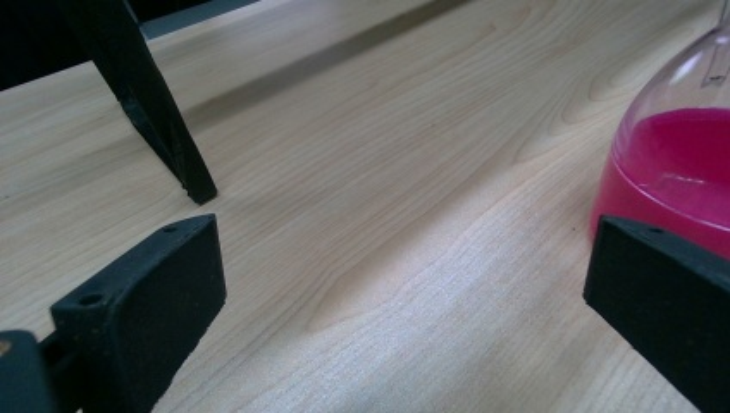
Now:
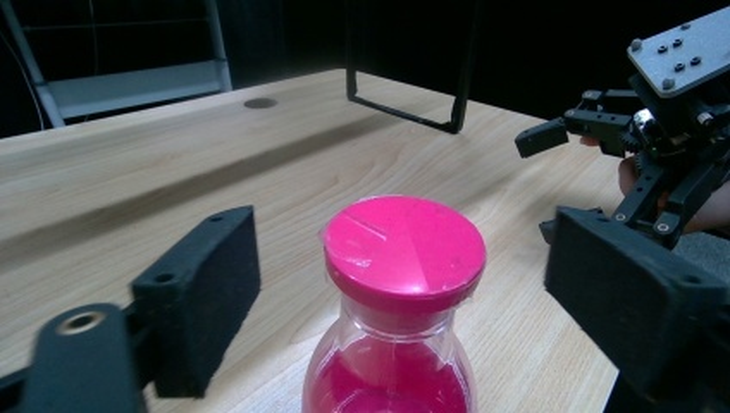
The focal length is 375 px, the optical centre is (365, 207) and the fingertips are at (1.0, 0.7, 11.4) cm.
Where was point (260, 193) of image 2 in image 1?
[413, 48]
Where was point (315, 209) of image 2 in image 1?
[483, 53]
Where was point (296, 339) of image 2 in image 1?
[522, 158]
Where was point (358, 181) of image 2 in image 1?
[520, 25]
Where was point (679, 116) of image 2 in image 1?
out of view
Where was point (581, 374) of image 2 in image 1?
out of view
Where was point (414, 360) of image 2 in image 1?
out of view
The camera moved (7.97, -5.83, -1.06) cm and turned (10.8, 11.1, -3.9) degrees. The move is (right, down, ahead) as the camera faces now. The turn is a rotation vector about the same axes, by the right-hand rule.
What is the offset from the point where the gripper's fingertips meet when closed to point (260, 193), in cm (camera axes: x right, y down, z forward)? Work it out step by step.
In image 1: (413, 48)
Lens distortion: small
Without the rotation = (413, 48) rotated by (-10.8, -11.1, 3.9) degrees = (347, 128)
Shift in x = 347 - 260 = 87 px
Pixels from centre = 347 - 365 = -18 px
Depth = (focal length · move right - pixels from centre · move ahead) / shift = (375 · 7.97 - (-18) · (-1.06)) / 87 = (2988.75 - 19.08) / 87 = 2969.67 / 87 = 34.1 cm
Right of the camera = (x - centre x) · depth / focal length = (260 - 365) · 34.1 / 375 = -9.5 cm
Down from the camera = (y - centre y) · depth / focal length = (193 - 207) · 34.1 / 375 = -1.3 cm
From the fingertips = (right, down, depth) - fingertips = (-9.5, -1.3, 34.1) - (1.0, 0.7, 11.4) = (-10.5, -2.0, 22.7) cm
Between the fingers? no
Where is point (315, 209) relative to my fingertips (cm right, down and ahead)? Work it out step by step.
In image 1: (483, 53)
Lens distortion: small
Without the rotation = (483, 53) rotated by (-10.8, -11.1, 3.9) degrees = (409, 140)
Shift in x = 409 - 315 = 94 px
Pixels from centre = 409 - 365 = 44 px
Depth = (focal length · move right - pixels from centre · move ahead) / shift = (375 · 7.97 - 44 · (-1.06)) / 94 = (2988.75 - (-46.64)) / 94 = 3035.39 / 94 = 32.3 cm
Right of the camera = (x - centre x) · depth / focal length = (315 - 365) · 32.3 / 375 = -4.3 cm
Down from the camera = (y - centre y) · depth / focal length = (209 - 207) · 32.3 / 375 = 0.2 cm
From the fingertips = (right, down, depth) - fingertips = (-4.3, 0.2, 32.3) - (1.0, 0.7, 11.4) = (-5.3, -0.5, 20.9) cm
Between the fingers? no
